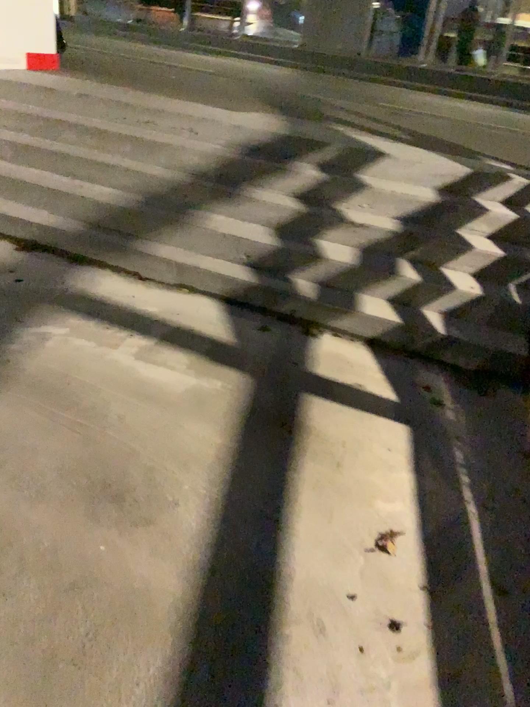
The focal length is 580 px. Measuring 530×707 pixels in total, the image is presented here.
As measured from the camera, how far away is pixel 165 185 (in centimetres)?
408

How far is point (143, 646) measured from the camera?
1.50 meters

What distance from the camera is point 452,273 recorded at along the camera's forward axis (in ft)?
11.3

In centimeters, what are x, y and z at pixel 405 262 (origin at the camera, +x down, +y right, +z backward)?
(-50, 85, -352)

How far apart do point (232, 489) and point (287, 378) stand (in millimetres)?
854

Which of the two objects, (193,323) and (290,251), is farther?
(290,251)

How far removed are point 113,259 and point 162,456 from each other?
1.90 metres

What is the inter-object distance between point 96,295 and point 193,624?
2.22 m

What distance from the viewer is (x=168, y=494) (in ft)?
6.64

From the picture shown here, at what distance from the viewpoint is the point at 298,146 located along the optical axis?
4.16 m

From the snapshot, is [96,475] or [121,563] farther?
[96,475]

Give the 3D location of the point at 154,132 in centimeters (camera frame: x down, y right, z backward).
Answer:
(-160, -82, -438)

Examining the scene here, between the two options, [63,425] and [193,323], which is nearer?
[63,425]

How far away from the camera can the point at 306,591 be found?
174cm

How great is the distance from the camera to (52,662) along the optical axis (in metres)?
1.42

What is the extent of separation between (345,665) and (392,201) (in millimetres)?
2935

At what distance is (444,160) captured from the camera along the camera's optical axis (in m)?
4.04

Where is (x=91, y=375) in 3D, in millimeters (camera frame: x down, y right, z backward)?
(133, -775, -2617)

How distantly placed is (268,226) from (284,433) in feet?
5.73

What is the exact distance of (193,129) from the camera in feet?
14.6

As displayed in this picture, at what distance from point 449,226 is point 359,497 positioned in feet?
7.00

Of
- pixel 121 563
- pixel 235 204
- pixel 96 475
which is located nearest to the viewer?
pixel 121 563

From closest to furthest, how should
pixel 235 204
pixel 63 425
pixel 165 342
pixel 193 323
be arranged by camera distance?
pixel 63 425, pixel 165 342, pixel 193 323, pixel 235 204
